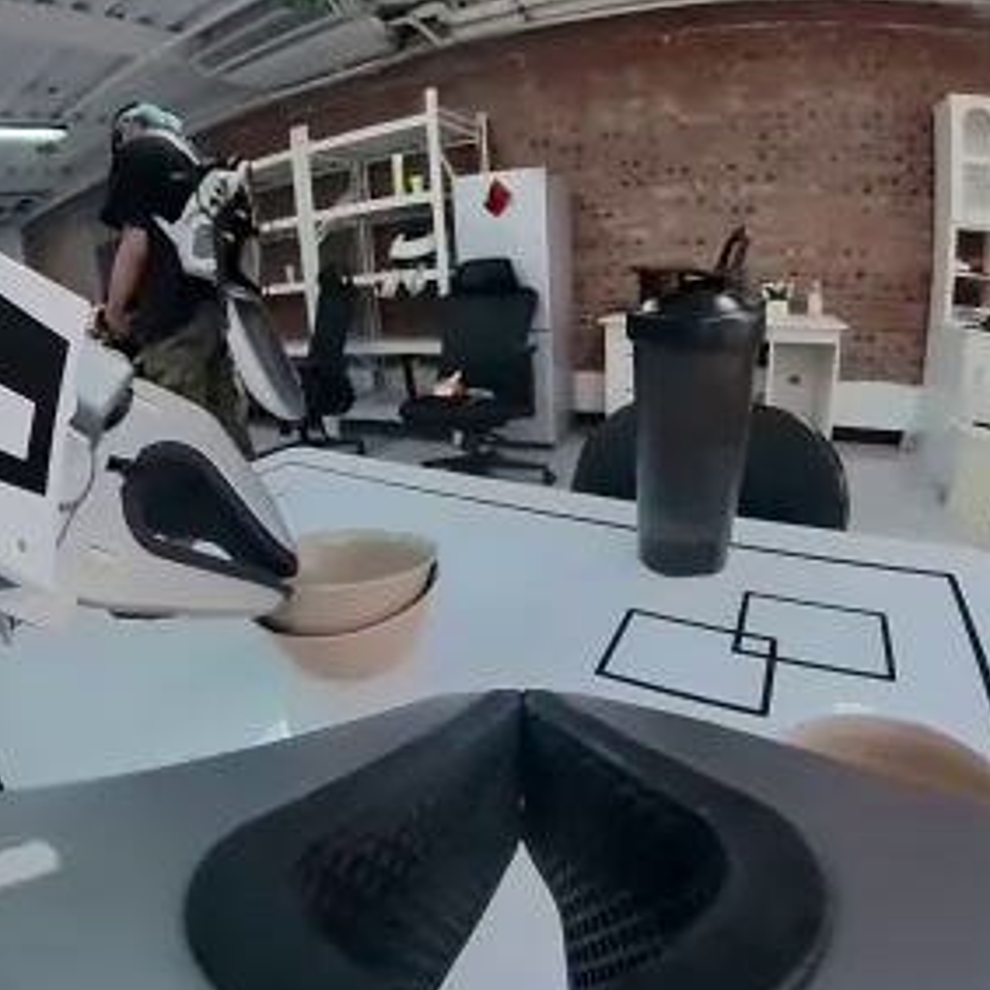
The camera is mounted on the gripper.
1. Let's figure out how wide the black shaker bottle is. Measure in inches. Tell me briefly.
To grasp the black shaker bottle, the gripper must open about 2.9 inches.
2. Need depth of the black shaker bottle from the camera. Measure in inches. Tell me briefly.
The z-distance from the camera to the black shaker bottle is 12.3 inches.
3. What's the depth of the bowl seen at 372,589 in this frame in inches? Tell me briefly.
The camera is separated from the bowl seen at 372,589 by 10.0 inches.
